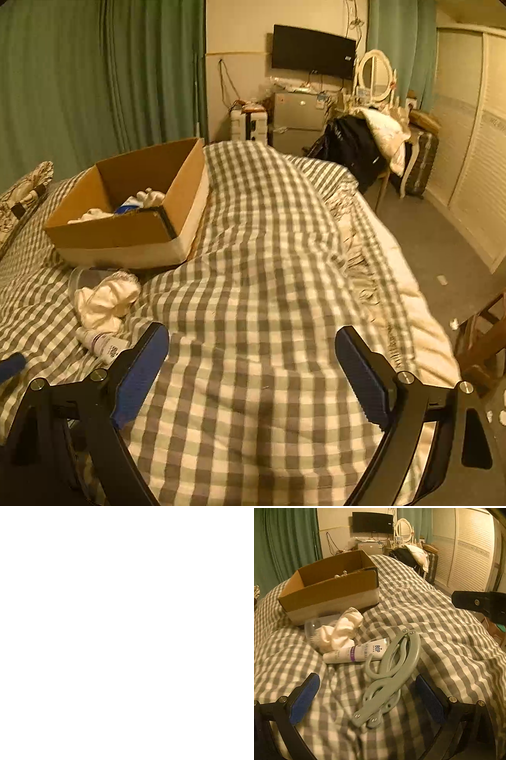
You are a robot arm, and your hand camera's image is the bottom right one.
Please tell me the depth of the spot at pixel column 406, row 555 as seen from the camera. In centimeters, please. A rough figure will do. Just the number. 101
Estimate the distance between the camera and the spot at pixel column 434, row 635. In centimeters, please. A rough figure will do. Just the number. 15
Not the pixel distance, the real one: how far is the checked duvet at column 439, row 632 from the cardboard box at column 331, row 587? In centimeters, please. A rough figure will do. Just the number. 20
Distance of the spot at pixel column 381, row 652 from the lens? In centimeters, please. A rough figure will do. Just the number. 16
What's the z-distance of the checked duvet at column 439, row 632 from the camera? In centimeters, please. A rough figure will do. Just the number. 16
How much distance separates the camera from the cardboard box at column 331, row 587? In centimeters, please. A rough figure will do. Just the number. 20
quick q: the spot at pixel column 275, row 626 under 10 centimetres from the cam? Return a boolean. false
